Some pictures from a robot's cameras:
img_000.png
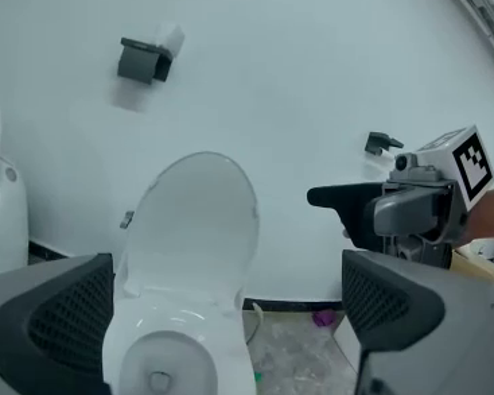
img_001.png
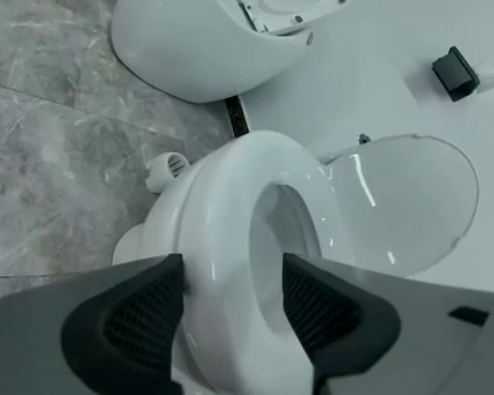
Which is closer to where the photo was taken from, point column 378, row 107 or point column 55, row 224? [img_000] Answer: point column 55, row 224
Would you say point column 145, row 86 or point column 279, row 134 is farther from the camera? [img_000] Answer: point column 279, row 134
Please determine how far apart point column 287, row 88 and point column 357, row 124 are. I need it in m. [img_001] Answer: 0.393
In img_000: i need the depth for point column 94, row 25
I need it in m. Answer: 0.491
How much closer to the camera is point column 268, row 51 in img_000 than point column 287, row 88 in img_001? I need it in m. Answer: 0.242
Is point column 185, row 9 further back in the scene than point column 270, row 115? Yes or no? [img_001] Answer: No.
